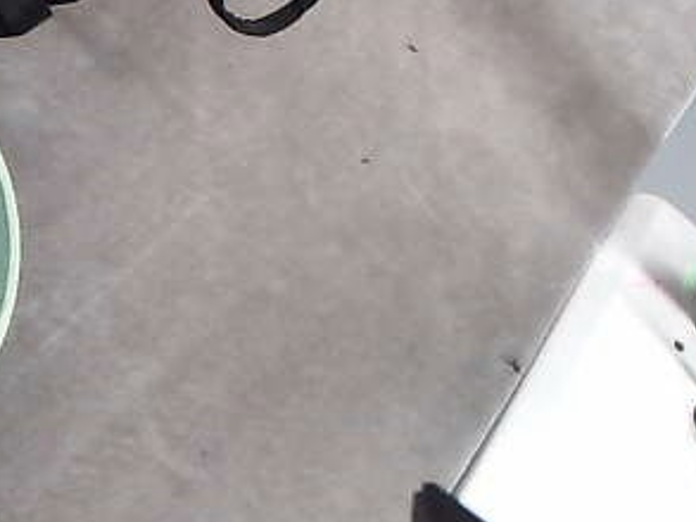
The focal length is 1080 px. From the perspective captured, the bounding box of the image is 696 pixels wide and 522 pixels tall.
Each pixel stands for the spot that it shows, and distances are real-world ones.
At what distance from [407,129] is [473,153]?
0.036 meters

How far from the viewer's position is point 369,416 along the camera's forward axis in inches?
16.10

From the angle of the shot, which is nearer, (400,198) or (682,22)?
(400,198)

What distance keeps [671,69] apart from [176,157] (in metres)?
0.328

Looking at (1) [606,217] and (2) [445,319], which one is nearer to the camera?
(2) [445,319]

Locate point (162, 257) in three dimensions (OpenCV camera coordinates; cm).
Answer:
(-6.8, -0.1, 39.2)

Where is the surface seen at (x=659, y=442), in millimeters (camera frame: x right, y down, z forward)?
(131, 77, 481)

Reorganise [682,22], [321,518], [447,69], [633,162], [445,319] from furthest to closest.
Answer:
[682,22]
[633,162]
[447,69]
[445,319]
[321,518]

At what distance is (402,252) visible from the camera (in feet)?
1.498

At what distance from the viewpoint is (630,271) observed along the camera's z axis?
1.721 ft

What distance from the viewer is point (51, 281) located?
364 millimetres

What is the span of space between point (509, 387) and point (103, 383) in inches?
6.90

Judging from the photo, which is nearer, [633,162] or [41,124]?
[41,124]

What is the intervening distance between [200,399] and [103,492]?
5.1cm

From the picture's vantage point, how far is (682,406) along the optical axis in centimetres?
49.9

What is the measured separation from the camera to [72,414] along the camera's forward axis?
346 millimetres

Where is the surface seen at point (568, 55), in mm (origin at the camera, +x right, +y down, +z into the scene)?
(114, -107, 584)

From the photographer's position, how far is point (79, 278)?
370mm

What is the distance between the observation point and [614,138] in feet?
1.870

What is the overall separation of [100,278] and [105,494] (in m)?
0.078

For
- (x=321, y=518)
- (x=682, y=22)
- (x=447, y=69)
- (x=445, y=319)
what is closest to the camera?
(x=321, y=518)

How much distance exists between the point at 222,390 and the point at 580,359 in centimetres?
17.4

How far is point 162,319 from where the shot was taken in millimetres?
380
